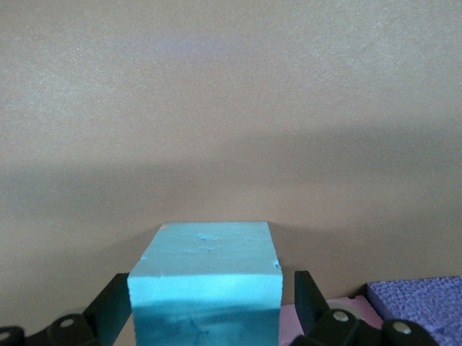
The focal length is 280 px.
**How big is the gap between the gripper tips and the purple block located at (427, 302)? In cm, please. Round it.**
12

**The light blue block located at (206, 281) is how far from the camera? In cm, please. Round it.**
11

